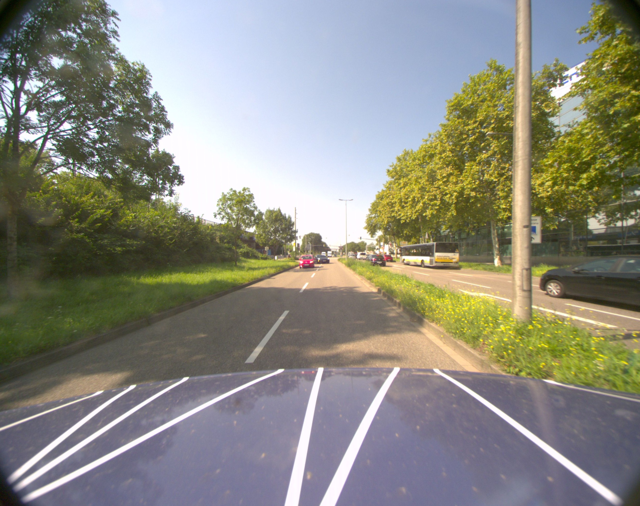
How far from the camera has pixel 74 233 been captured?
403 inches

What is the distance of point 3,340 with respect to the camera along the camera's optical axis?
4.02 metres

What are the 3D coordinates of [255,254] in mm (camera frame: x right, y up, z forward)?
(-9738, 92, 33460)

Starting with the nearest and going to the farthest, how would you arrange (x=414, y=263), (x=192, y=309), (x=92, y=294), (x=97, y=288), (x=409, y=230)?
(x=192, y=309)
(x=92, y=294)
(x=97, y=288)
(x=414, y=263)
(x=409, y=230)

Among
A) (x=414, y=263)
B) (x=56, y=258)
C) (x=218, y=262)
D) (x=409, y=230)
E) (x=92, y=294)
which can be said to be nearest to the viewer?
(x=92, y=294)

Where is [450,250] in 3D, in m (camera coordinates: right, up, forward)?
(12.54, 0.47, 21.81)

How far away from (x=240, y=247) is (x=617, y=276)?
110ft

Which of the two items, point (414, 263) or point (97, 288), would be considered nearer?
point (97, 288)

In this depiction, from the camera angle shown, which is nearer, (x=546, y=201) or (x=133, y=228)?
(x=133, y=228)

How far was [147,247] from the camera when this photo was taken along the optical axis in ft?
42.4

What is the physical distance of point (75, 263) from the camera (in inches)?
367

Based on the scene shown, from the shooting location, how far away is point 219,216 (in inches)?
846

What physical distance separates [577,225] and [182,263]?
48228 millimetres

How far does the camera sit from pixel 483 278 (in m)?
15.0

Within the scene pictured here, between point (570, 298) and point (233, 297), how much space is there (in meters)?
12.6

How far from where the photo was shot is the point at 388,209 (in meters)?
34.6

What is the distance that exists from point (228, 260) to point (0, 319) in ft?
62.7

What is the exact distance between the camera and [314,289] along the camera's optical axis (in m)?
10.7

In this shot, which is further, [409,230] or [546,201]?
[409,230]

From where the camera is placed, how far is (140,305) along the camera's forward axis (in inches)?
259

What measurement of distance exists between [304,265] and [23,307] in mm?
19319

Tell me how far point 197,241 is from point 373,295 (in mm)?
16466

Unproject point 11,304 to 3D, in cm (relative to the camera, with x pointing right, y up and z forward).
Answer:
(-823, -131, 598)
